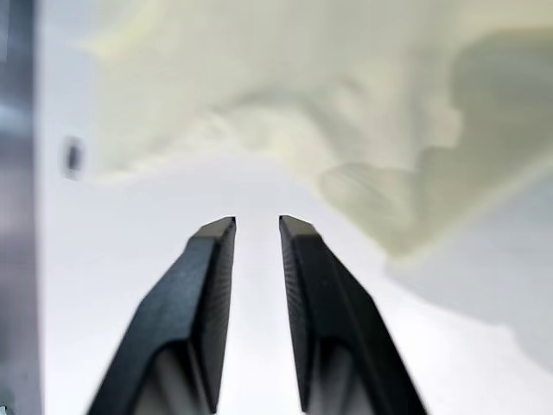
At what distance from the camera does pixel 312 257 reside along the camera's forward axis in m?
0.069

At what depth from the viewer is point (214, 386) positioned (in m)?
0.068

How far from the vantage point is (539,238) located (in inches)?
4.05
